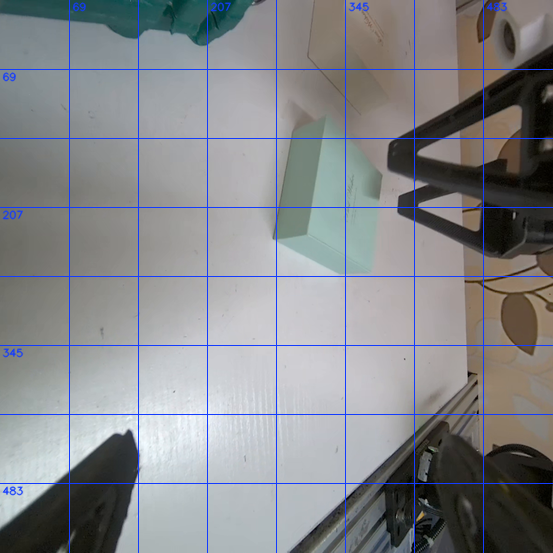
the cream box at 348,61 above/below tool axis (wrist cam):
12.2 cm up.
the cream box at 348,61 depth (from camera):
27.5 cm.
